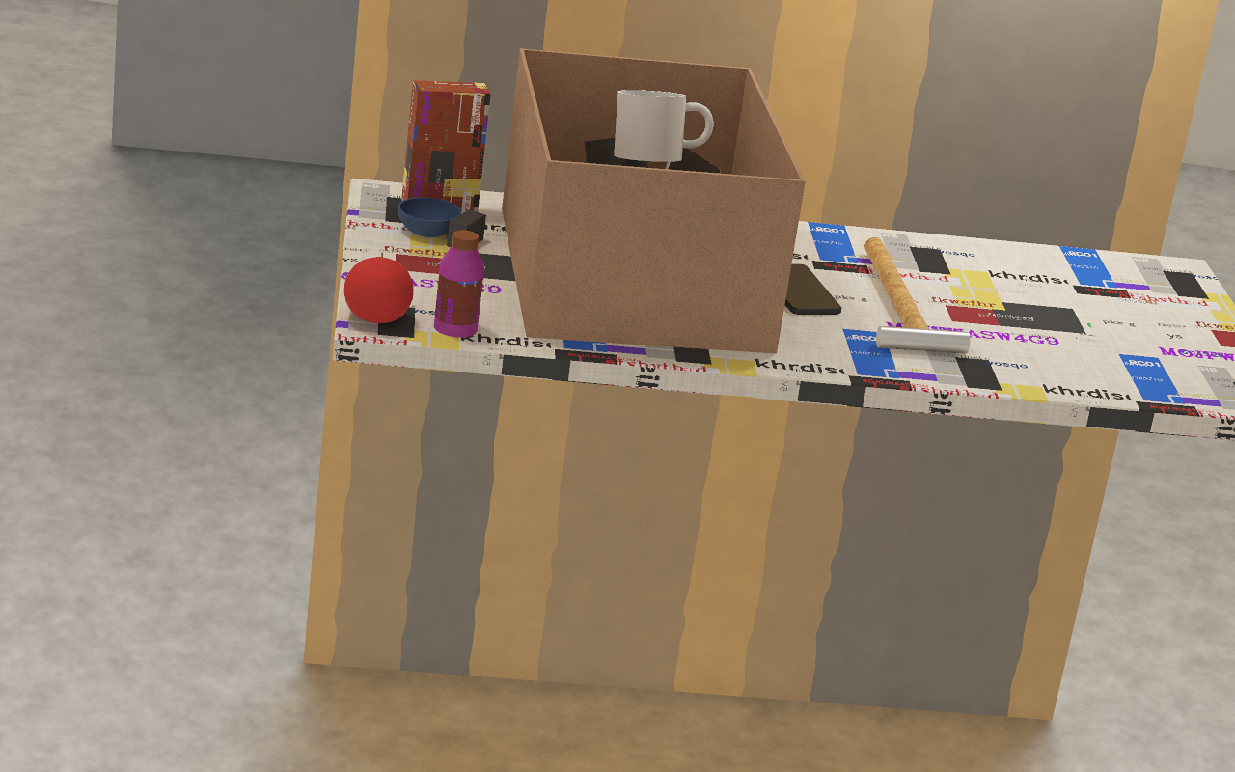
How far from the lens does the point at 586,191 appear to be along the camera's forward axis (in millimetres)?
2940

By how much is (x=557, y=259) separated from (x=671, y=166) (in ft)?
0.99

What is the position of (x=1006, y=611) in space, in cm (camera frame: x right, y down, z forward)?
(60.6, 35.1, 400.7)

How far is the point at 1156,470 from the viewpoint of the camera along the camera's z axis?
196.19 inches

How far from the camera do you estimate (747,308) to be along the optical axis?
3.03m

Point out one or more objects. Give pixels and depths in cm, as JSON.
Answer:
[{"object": "box", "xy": [447, 142], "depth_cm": 326.2}, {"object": "mug", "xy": [655, 125], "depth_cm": 313.9}]

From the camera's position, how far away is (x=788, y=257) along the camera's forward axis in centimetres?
300.5

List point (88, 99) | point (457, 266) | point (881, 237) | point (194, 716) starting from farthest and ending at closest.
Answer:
point (88, 99) → point (194, 716) → point (881, 237) → point (457, 266)

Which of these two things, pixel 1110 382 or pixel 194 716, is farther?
pixel 194 716

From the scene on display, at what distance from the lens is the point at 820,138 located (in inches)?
143.69

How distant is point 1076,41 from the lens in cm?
360.9

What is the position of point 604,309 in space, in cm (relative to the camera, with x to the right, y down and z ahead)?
(-1.5, -9.0, 300.7)

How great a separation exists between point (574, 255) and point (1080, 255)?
33.23 inches

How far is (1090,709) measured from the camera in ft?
13.59

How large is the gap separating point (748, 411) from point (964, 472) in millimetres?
349

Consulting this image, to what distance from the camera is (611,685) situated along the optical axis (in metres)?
4.03

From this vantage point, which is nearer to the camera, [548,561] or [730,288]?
[730,288]

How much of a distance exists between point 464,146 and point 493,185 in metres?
0.38
